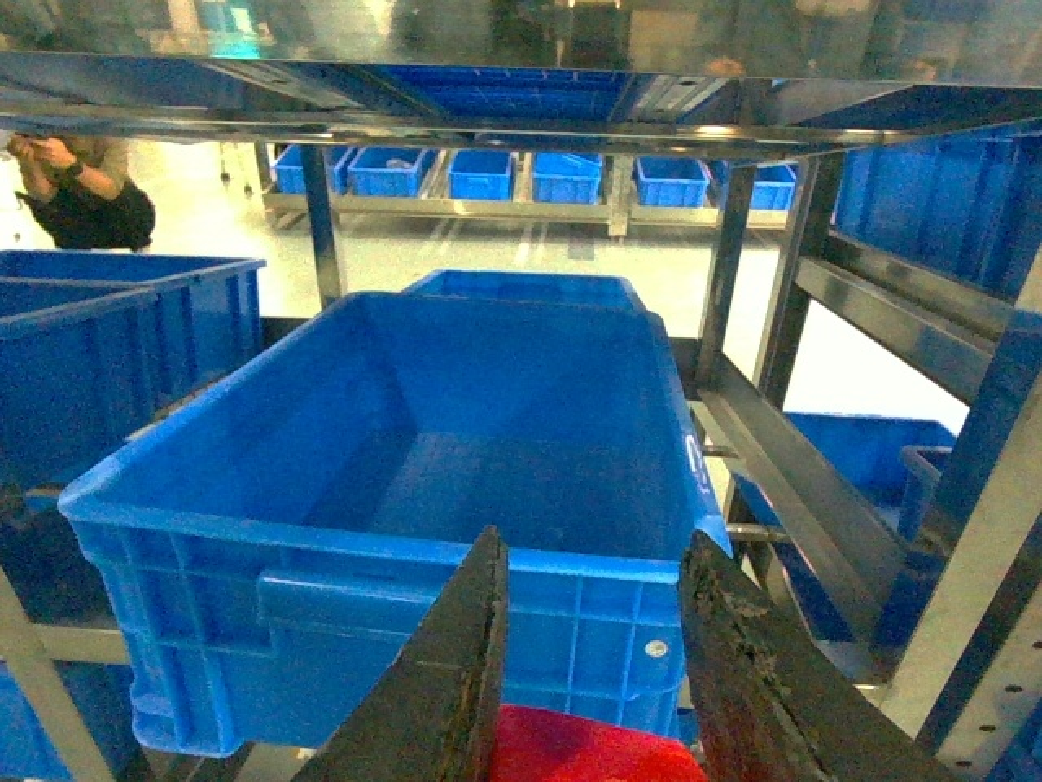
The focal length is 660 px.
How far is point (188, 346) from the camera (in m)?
0.915
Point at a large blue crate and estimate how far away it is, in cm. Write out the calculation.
Location: (272, 538)
Edge pixels: (78, 534), (716, 501)
Apparent size = sqrt((716 - 78)**2 + (534 - 501)**2) = 639 px
Actual size ~ 31.6 cm
Depth = focal length * actual size / apparent size = 660 * 31.6 / 639 = 32.6 cm
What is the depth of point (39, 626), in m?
0.481
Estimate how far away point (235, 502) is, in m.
0.445
